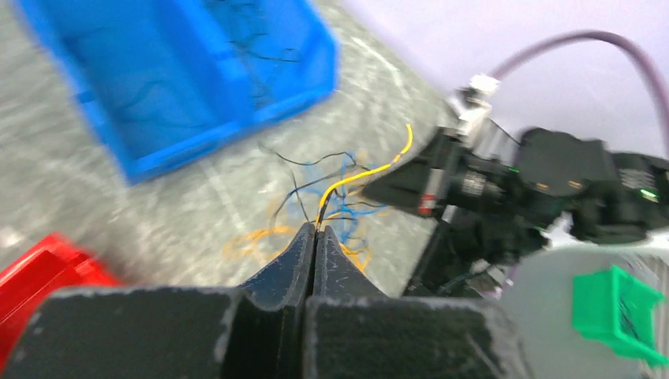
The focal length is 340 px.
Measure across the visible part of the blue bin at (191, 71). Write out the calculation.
True size ≈ 30.5 cm
Edges: (73, 91), (331, 91)
Apparent size = 331 - 73 = 258 px
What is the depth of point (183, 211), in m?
0.424
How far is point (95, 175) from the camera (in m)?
0.398
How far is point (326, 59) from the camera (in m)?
0.475
